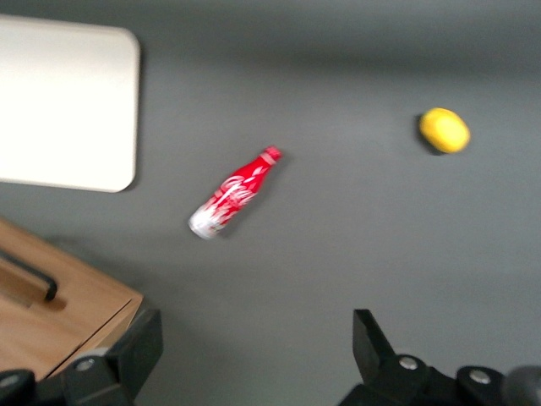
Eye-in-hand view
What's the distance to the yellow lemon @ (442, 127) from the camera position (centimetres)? approximately 51.9 cm
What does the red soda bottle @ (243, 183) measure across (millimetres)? approximately 52 mm
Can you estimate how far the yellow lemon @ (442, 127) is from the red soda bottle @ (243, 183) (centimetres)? approximately 33.4 cm
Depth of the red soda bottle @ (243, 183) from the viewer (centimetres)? approximately 53.4 cm
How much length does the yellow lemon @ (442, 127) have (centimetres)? approximately 8.4 cm
